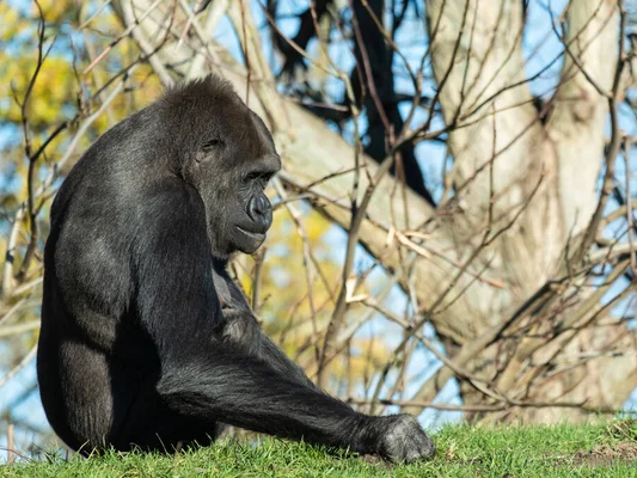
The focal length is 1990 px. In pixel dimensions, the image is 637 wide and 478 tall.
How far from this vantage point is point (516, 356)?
58.8 feet

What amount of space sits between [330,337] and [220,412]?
22.8 feet

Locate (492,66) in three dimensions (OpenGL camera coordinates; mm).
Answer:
(1823, 1804, -20783)

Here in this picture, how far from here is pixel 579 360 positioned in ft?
63.6

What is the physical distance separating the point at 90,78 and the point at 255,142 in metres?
7.17

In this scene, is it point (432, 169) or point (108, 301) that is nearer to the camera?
point (108, 301)

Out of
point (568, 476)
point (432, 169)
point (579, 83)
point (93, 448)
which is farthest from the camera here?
point (432, 169)

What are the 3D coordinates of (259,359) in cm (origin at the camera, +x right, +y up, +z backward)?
(-27, -55, -916)

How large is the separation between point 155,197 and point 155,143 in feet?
2.33

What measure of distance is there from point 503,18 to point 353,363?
20.4 metres

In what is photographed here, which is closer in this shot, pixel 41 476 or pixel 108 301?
pixel 41 476

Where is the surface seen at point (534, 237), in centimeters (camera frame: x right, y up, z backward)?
(235, 2, -2156)

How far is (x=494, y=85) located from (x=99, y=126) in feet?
35.2

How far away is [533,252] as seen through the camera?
847 inches

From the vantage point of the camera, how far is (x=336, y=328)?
51.8 ft

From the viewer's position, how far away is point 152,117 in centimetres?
1016

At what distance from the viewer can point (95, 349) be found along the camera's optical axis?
994 cm

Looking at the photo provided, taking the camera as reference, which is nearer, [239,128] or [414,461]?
[414,461]

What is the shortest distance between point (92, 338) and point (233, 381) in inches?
47.8

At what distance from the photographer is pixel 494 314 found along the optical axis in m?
21.2

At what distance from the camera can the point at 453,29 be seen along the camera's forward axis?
66.6 feet

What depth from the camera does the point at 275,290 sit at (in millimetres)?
34937

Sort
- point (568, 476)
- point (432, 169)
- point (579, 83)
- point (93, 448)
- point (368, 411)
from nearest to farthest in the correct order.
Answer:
point (568, 476)
point (93, 448)
point (368, 411)
point (579, 83)
point (432, 169)
